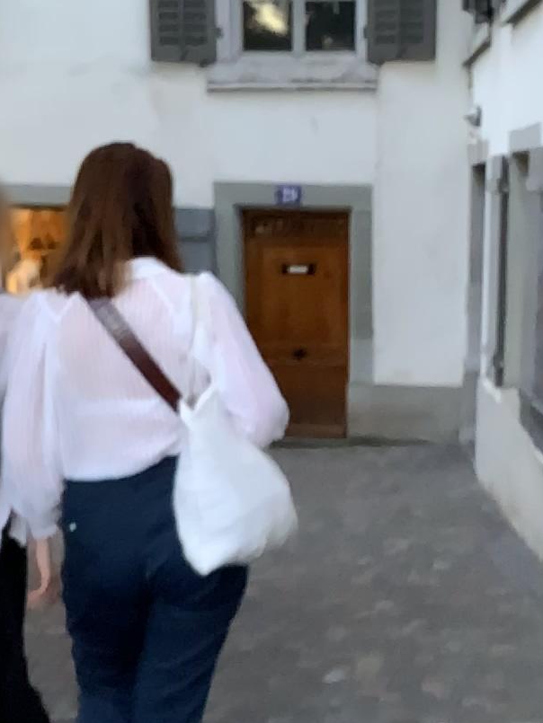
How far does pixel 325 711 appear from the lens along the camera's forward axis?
15.3 feet

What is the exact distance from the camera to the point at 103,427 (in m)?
2.89

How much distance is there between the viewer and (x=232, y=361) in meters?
2.86

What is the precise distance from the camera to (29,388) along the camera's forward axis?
3.11 m

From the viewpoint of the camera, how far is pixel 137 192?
9.32 ft

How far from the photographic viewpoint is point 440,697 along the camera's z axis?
4702 mm

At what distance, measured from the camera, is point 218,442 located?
9.12ft

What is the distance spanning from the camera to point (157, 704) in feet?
9.90
